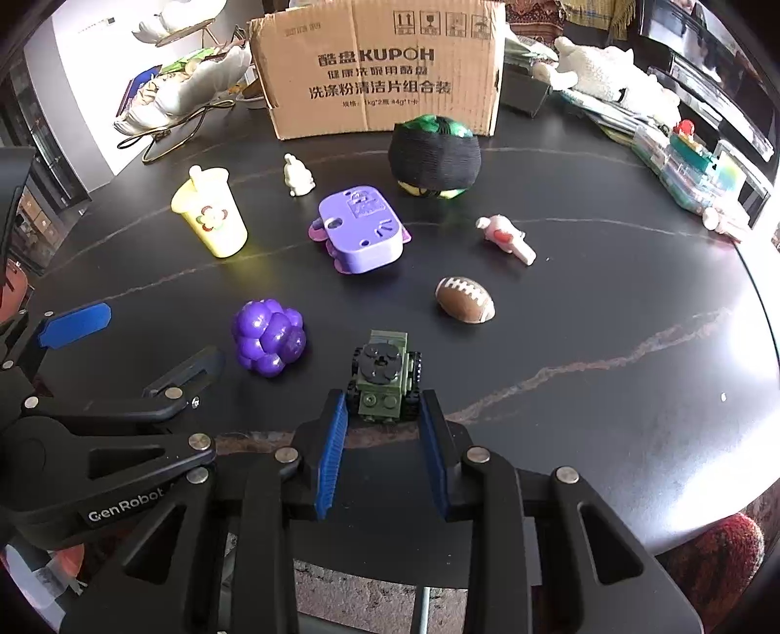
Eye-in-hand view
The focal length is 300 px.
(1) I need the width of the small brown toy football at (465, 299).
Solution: 2.1 centimeters
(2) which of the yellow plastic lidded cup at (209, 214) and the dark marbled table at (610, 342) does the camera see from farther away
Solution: the yellow plastic lidded cup
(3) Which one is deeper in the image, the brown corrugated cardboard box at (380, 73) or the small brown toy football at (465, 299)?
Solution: the brown corrugated cardboard box
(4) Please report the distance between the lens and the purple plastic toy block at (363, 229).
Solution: 15.3 centimeters
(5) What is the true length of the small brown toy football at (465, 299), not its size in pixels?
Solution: 3.1 centimeters
